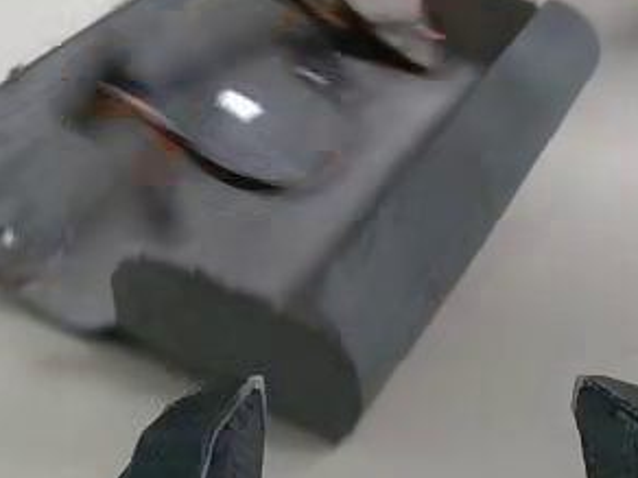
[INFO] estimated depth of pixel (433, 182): 18.3 cm
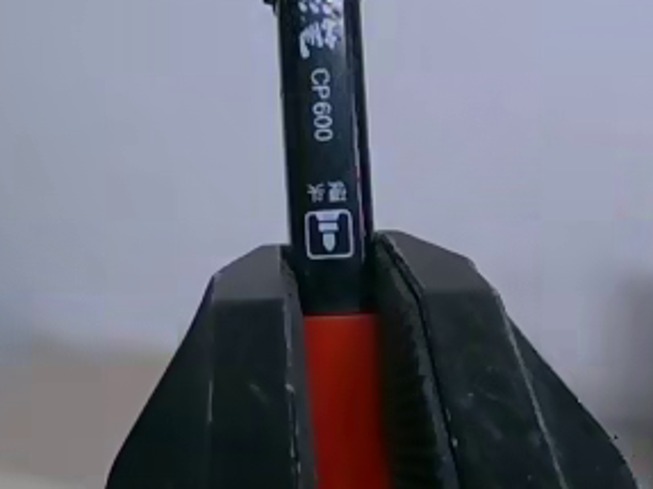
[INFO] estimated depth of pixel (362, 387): 9.2 cm
